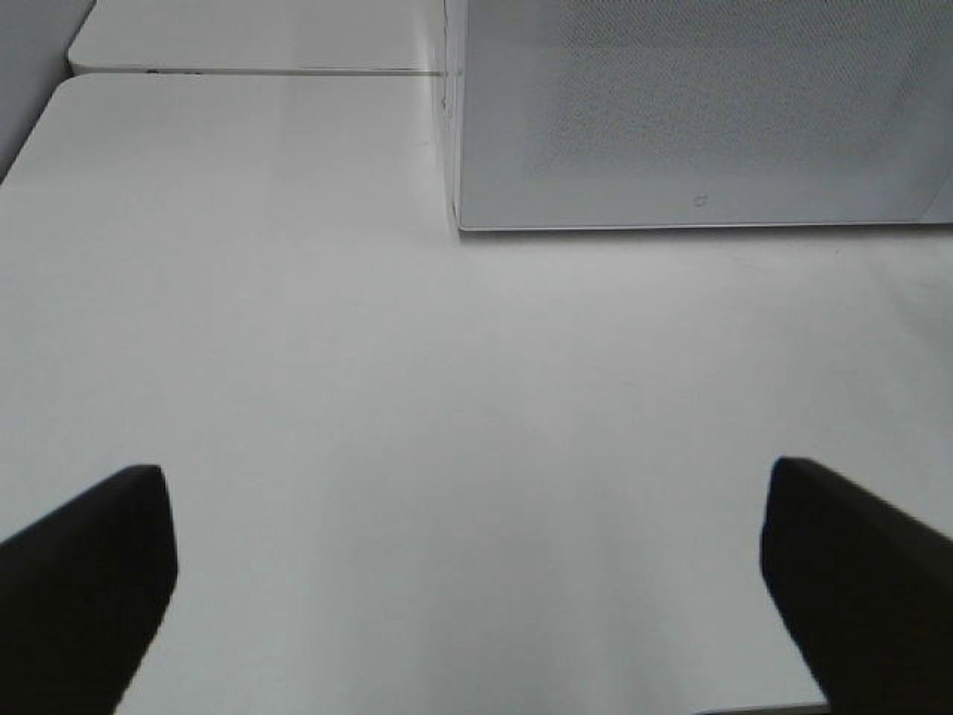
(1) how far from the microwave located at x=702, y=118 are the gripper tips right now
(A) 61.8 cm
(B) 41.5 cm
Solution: B
